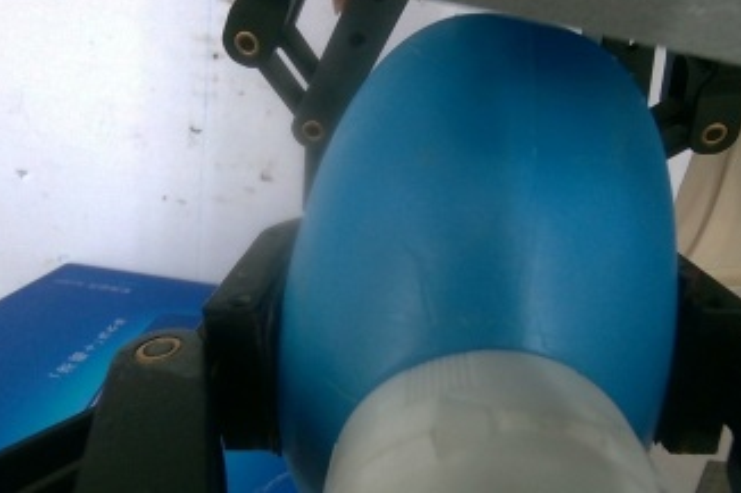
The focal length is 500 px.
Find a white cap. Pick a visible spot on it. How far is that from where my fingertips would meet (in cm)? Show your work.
Where the fingertips would meet: at (445, 253), depth ≈ 11.4 cm
White cap: at (487, 421), depth ≈ 5.2 cm
Ahead = object depth - fingertip depth = 5.2 - 11.4 = -6.2 cm
Right of the fingertips ≈ -0.1 cm
Down from the fingertips ≈ 1.4 cm
Total distance = sqrt(ahead^2 + right^2 + down^2) = sqrt((-6.2)^2 + (-0.1)^2 + 1.4^2) = 6.4 cm
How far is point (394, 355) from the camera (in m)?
0.07
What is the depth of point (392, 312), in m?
0.07
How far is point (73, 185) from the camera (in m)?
0.31
